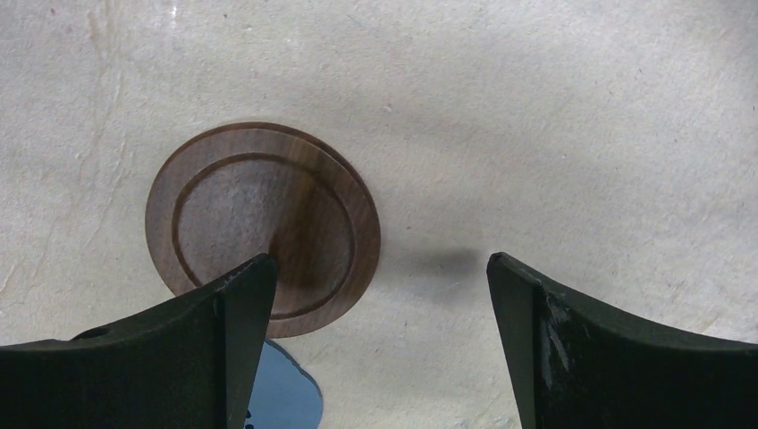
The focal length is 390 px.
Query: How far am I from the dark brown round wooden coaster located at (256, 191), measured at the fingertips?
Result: It's 5.3 centimeters.
